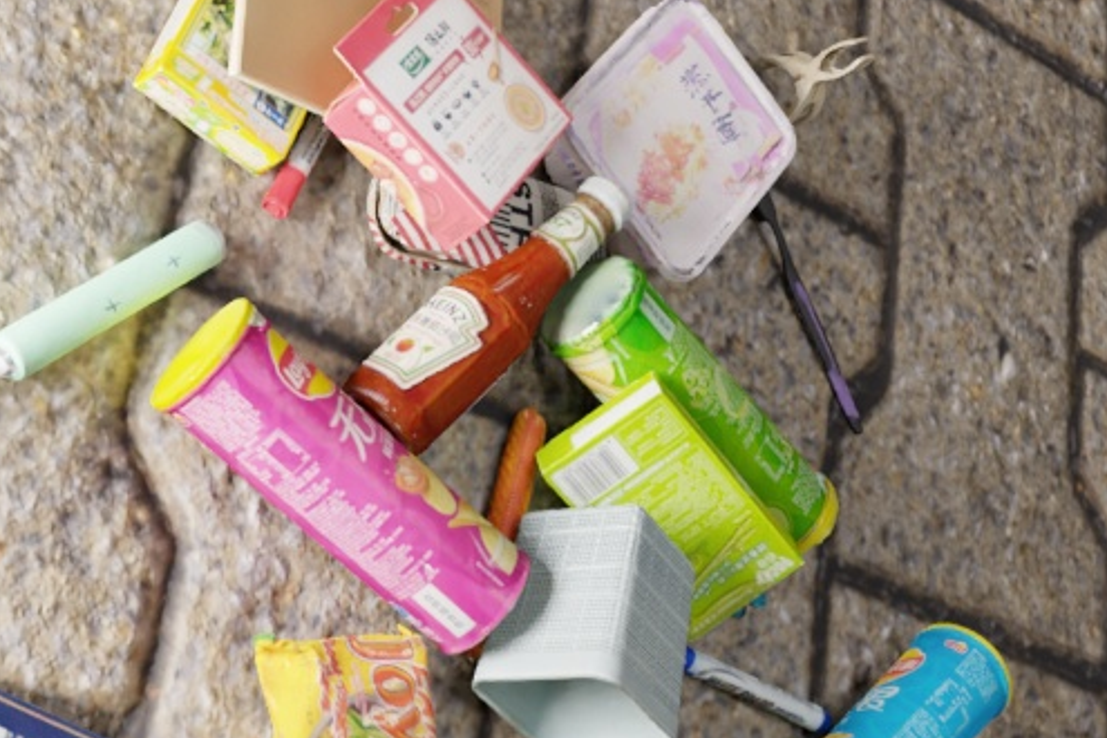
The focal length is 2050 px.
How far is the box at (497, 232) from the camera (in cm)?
119.6
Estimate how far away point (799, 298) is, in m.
1.370
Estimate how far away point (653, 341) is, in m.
1.183
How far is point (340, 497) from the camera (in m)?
1.031
